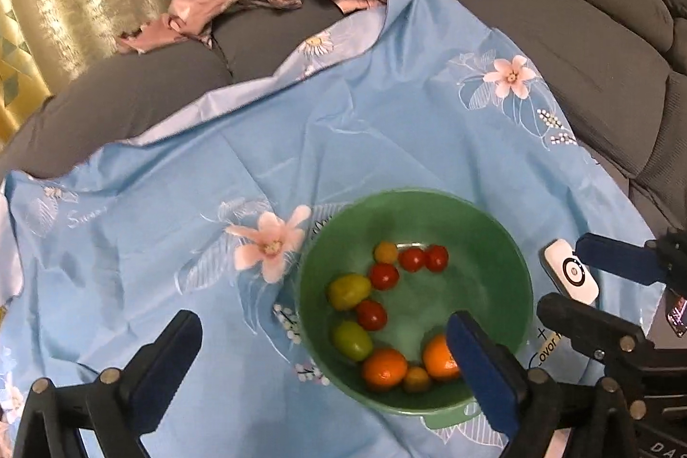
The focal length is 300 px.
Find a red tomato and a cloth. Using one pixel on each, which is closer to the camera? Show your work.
Red tomato: pixel (370, 315), depth ≈ 27.0 cm
Cloth: pixel (255, 447), depth ≈ 22.4 cm
Depths: 22.4 < 27.0
Closer to the camera: cloth
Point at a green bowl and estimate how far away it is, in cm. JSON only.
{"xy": [485, 278], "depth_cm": 27.4}
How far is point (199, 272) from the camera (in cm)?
31.2
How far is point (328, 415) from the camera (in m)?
0.224
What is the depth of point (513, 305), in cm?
22.4
